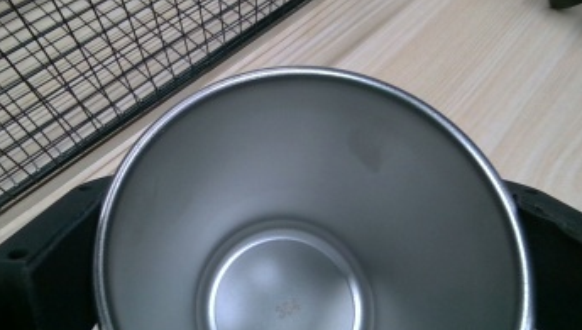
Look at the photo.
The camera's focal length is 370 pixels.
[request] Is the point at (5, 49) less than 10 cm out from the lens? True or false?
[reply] false
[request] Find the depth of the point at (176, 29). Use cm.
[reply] Roughly 24.3 cm from the viewpoint.
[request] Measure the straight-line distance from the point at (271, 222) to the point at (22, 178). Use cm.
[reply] Estimated: 15.1 cm.
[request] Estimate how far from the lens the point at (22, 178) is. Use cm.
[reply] Estimated at 18.3 cm.
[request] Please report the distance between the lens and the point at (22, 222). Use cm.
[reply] Close to 17.2 cm.
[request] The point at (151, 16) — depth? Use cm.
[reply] Roughly 25.0 cm from the viewpoint.
